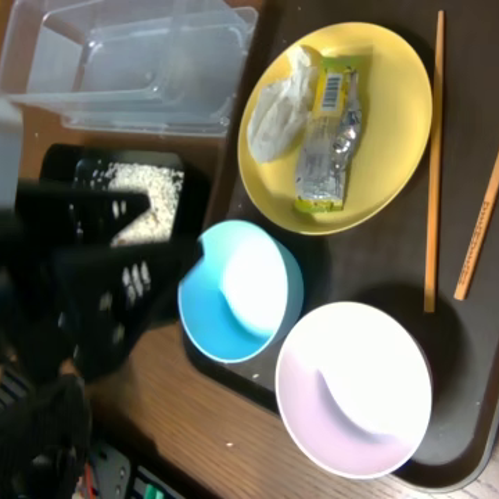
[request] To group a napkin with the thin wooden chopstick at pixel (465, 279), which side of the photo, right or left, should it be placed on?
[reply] right
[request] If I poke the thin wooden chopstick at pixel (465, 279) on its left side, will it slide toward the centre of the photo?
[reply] no
